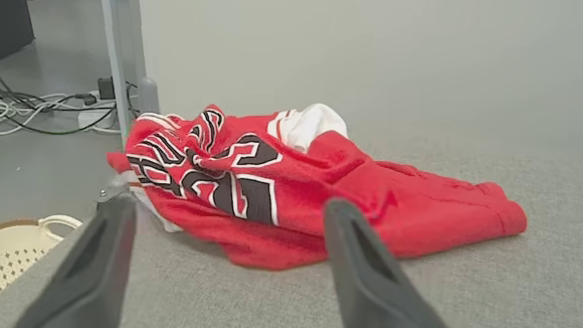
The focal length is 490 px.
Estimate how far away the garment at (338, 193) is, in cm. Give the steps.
Physical span ≈ 24.8 cm
Opposite edges: (137, 181), (517, 205)
Span in pixels = √((517 − 137)² + (205 − 181)²) = 381 px
Depth = focal length × physical span ÷ span in pixels = 490 × 24.8 ÷ 381 = 31.9 cm
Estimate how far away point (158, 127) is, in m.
0.409
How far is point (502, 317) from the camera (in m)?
0.251
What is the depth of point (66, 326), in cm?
7.4
